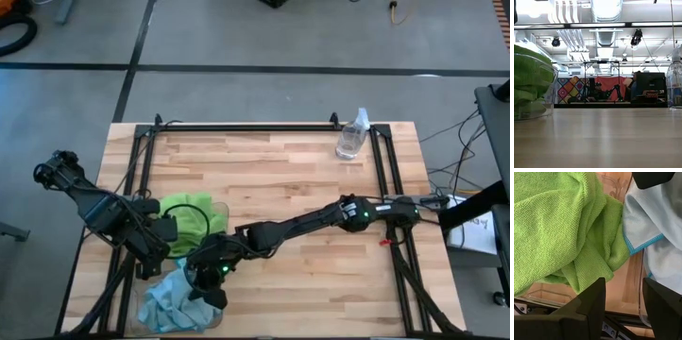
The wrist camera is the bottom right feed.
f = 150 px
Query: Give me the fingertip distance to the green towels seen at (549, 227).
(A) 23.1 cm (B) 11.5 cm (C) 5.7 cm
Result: B
